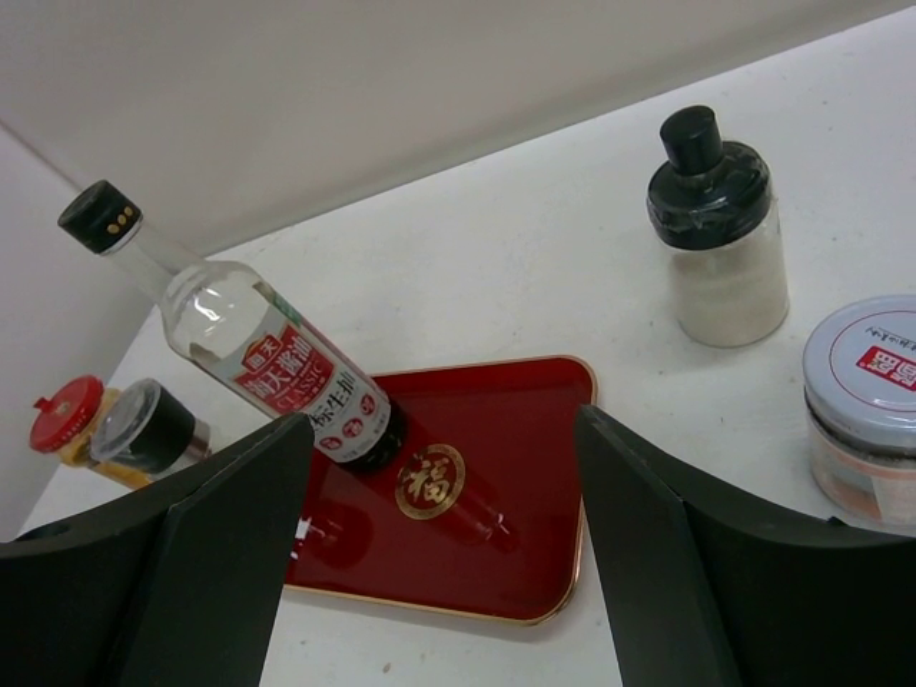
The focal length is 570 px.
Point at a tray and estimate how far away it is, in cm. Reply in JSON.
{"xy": [494, 550], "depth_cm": 33.5}
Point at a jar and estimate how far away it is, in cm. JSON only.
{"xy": [869, 405], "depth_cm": 20.0}
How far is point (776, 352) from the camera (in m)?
0.326
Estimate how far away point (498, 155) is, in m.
0.592
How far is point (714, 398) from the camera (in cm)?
32.8
